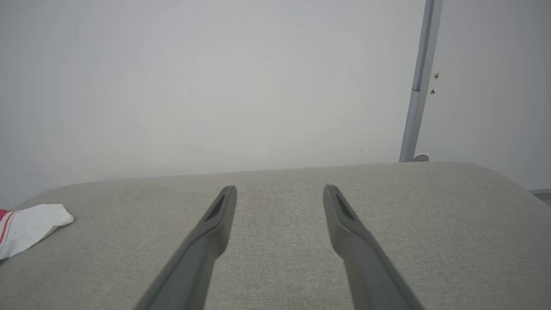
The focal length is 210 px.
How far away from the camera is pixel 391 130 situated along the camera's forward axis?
553 mm

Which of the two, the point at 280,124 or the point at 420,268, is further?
the point at 280,124

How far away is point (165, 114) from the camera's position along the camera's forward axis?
1.845ft

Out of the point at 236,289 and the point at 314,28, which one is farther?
the point at 314,28

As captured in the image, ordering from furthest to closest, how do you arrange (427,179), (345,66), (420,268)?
1. (345,66)
2. (427,179)
3. (420,268)

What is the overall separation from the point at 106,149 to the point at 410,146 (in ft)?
2.855

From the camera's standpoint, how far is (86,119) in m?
0.575

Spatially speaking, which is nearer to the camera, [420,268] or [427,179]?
[420,268]

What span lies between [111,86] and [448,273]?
0.735 meters

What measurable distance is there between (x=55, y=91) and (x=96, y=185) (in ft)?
0.954

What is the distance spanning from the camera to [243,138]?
58.5 cm

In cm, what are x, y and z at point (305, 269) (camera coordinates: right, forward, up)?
(3.6, 23.5, -12.7)

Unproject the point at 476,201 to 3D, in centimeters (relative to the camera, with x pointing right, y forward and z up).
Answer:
(29.2, 29.6, -6.7)

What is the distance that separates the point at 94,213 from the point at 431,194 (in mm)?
582

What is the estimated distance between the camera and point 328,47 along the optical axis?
1.556 ft

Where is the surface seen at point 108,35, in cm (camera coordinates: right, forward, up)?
(-38.0, 47.5, 27.7)

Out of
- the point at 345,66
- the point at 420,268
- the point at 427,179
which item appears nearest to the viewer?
the point at 420,268

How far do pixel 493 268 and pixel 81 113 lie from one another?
0.871 meters

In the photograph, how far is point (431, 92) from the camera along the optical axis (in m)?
0.527

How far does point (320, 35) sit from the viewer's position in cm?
46.5

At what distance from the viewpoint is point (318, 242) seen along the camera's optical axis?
26.3cm

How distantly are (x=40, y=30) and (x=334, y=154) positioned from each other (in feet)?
2.600

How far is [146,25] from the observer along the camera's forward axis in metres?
0.464
